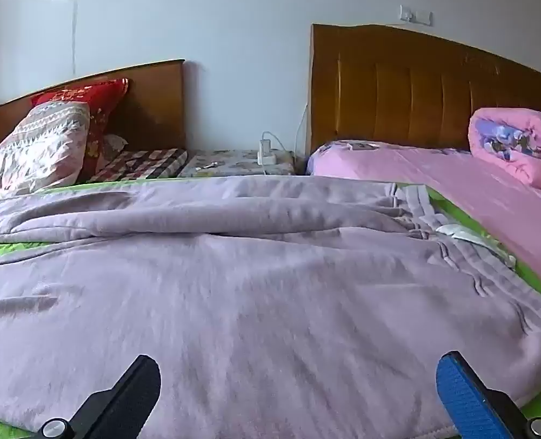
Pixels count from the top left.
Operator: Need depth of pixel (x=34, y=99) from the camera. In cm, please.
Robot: 144.4 cm
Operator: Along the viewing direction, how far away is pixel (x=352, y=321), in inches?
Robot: 8.5 in
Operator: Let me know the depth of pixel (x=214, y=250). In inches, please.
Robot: 12.3 in
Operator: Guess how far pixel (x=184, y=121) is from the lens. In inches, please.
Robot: 65.0 in
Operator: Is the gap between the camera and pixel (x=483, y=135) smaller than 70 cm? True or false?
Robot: false
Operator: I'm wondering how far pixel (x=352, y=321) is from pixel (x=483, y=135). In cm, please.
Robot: 154.3 cm
